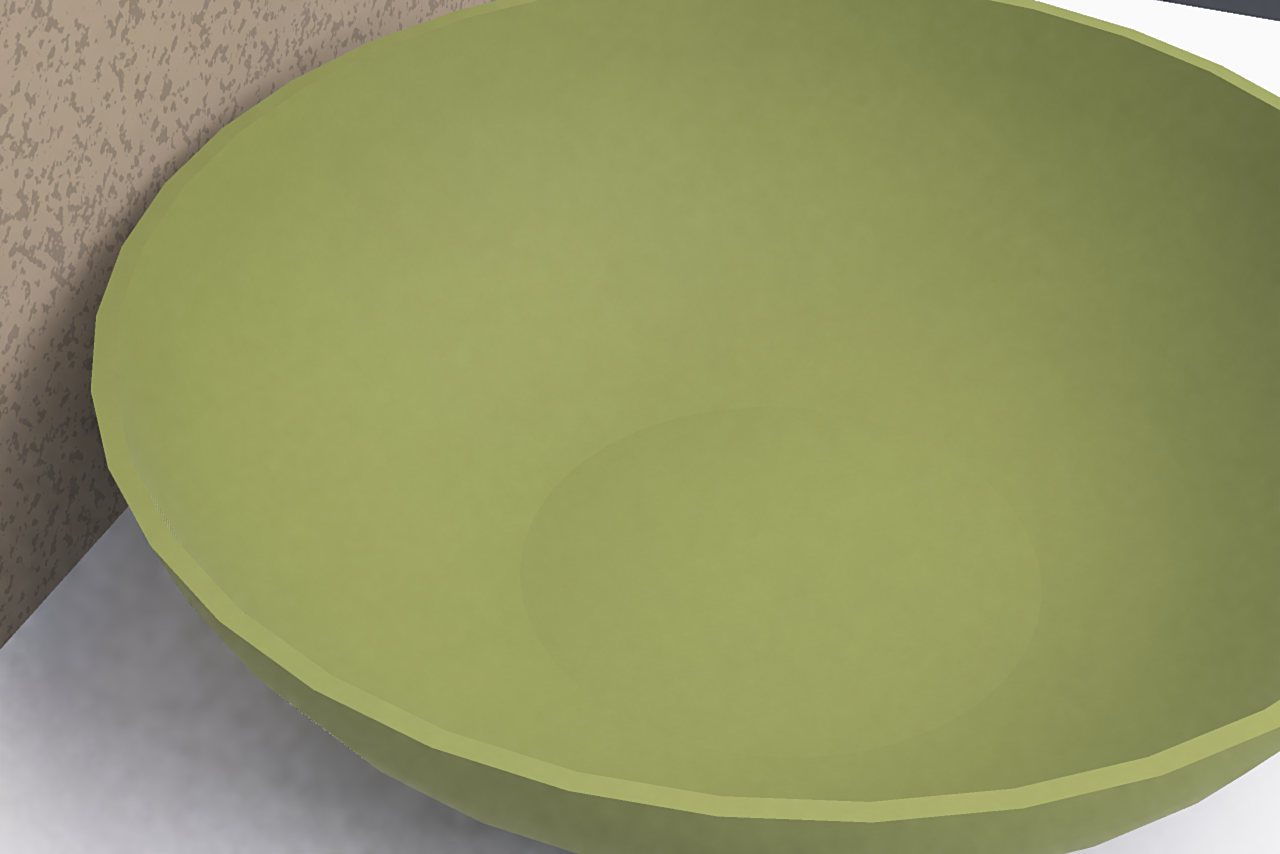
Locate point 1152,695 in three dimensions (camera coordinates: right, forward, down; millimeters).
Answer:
(71, 346, 37)

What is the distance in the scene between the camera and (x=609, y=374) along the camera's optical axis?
1.346 feet

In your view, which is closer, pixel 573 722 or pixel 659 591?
pixel 573 722

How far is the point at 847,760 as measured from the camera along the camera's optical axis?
1.131ft

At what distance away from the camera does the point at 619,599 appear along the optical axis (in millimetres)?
370

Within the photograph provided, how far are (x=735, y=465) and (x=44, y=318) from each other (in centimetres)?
11.0

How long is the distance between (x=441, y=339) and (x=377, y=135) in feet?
0.11

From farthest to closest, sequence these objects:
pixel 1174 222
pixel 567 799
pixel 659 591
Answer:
pixel 1174 222, pixel 659 591, pixel 567 799

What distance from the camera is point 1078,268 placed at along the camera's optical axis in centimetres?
40.8

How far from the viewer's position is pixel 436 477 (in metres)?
0.39

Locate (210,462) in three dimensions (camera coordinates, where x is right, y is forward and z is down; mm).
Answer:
(-61, 353, 5)

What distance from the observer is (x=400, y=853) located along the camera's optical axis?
1.105 feet

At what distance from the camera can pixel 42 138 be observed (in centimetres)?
34.4

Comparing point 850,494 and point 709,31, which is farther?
point 709,31

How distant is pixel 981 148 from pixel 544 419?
0.287 feet

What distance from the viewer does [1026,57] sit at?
1.353ft

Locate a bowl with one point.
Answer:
(733, 419)

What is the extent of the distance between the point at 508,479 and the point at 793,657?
2.28 inches
